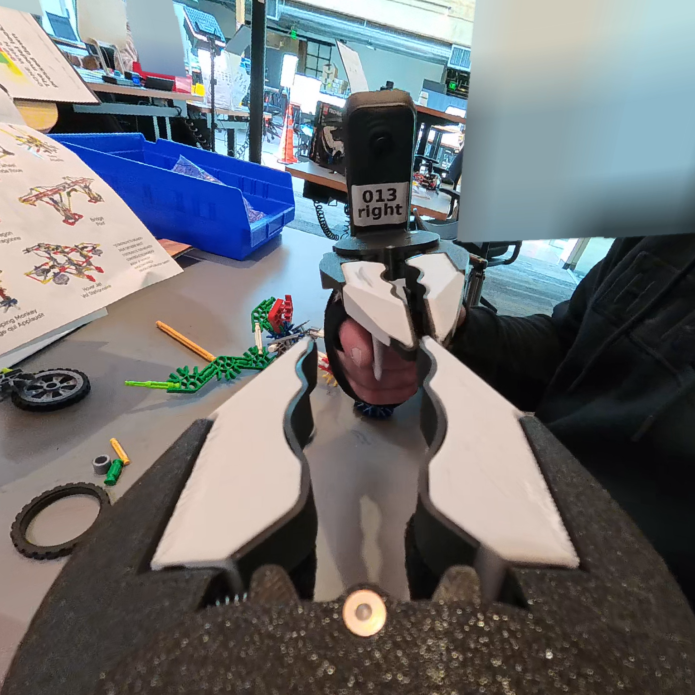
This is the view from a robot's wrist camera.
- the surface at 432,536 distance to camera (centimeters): 6.9
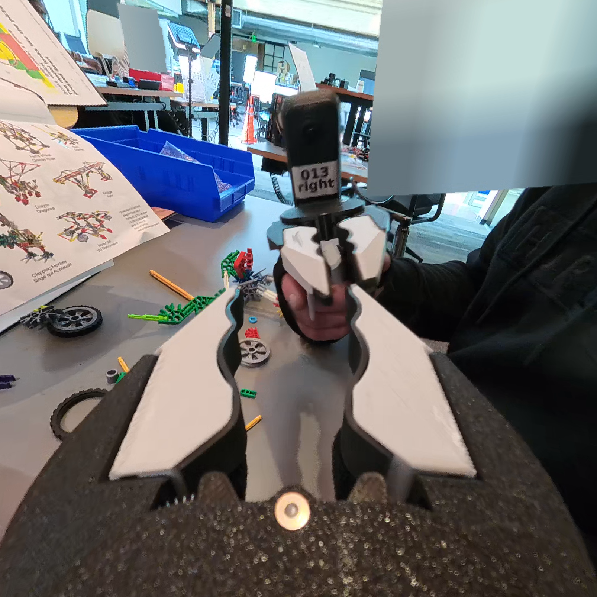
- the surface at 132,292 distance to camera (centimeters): 36.8
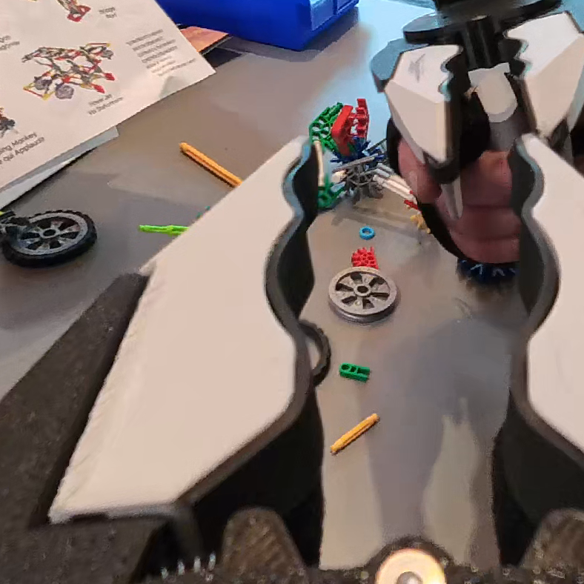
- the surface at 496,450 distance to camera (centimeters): 26.4
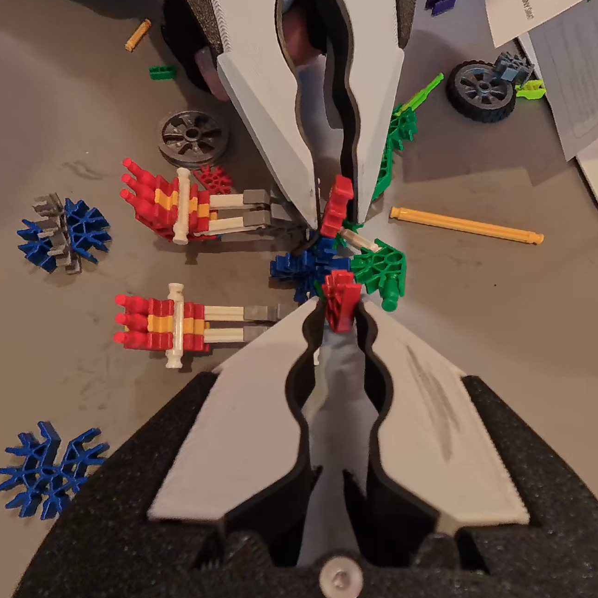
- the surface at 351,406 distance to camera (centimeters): 16.6
